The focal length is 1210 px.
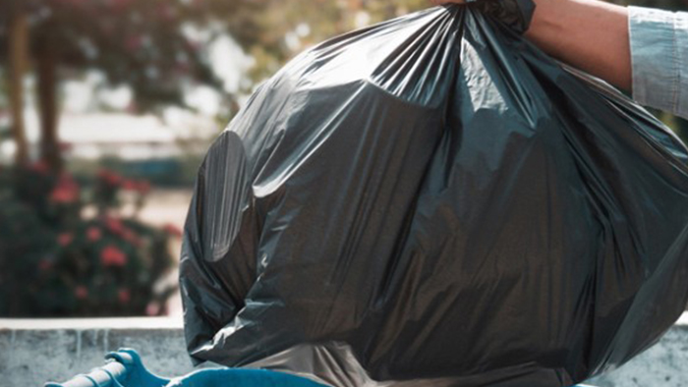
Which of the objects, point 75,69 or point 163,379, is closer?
point 163,379

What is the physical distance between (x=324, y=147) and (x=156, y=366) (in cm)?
120

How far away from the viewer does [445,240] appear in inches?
70.2

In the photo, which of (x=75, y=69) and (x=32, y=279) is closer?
(x=32, y=279)

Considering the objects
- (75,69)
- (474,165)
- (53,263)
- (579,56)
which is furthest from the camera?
(75,69)

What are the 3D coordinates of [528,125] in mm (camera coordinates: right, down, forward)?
(275, -102, 1819)

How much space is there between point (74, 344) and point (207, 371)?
2.42 ft

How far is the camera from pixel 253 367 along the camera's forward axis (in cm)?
196

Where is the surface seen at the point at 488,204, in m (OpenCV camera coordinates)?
(0.21, 0.02, 1.77)

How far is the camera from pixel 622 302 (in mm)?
1905

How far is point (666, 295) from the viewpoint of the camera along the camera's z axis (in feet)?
6.74

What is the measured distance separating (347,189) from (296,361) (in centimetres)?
30

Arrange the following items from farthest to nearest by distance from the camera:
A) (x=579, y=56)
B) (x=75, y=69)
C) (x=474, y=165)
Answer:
(x=75, y=69) > (x=579, y=56) > (x=474, y=165)

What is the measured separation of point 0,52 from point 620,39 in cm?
797

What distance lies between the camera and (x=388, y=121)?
181 centimetres

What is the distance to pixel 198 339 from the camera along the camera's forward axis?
6.66 feet

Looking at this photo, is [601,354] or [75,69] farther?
[75,69]

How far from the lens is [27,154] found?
29.6 ft

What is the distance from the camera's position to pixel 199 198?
2116 millimetres

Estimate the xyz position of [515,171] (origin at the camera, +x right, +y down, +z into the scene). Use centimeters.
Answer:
(25, -3, 178)

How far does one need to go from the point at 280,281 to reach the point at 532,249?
37 cm

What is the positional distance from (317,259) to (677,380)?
4.45 ft

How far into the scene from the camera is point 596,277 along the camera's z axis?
188 centimetres
